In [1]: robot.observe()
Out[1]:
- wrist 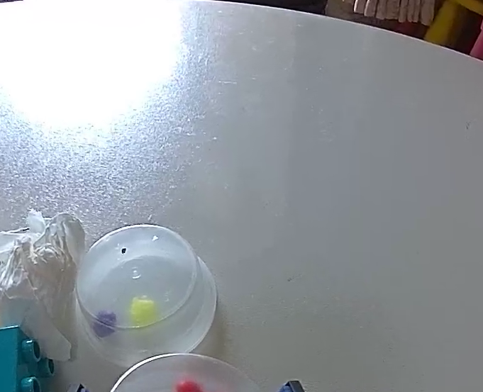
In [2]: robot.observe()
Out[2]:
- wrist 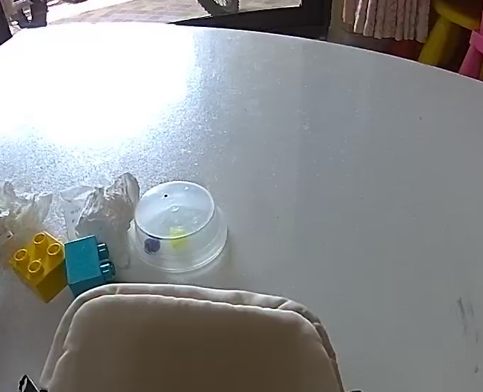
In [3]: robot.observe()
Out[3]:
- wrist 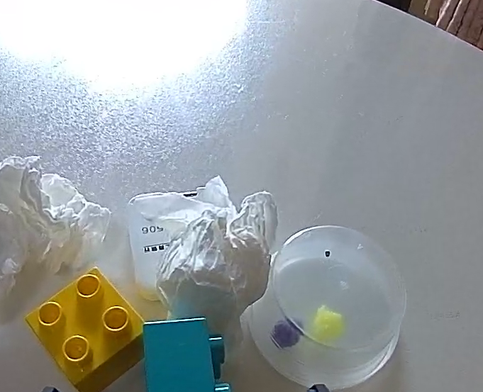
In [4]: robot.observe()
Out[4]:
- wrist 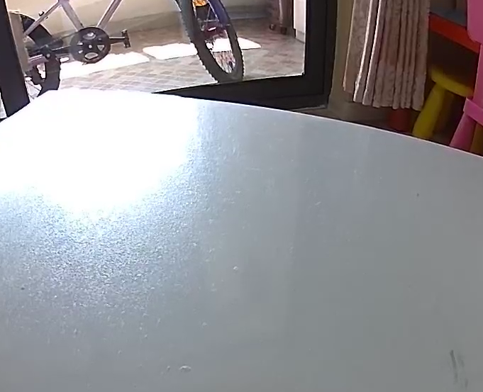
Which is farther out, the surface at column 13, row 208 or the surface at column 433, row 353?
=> The surface at column 13, row 208.
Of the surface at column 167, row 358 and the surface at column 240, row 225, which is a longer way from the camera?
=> The surface at column 240, row 225.
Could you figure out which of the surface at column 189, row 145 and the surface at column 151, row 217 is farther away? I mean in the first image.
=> The surface at column 189, row 145.
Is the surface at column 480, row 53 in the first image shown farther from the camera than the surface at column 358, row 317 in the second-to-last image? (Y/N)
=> Y.
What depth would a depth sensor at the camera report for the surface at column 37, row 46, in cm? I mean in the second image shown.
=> Approximately 54.9 centimeters.
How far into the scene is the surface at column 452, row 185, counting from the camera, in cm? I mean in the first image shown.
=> Approximately 23.6 centimeters.
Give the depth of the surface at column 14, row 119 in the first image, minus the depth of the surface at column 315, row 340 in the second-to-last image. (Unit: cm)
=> 13.9 centimeters.
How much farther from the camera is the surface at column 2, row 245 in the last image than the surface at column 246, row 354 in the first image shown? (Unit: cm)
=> 19.5 centimeters.
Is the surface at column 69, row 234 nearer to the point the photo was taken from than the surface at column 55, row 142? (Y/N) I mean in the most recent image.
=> Y.
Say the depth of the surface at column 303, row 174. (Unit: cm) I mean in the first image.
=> Approximately 23.7 centimeters.
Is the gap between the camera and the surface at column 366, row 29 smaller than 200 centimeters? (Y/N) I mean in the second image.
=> Y.
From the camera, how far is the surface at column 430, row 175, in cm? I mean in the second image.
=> Approximately 31.7 centimeters.
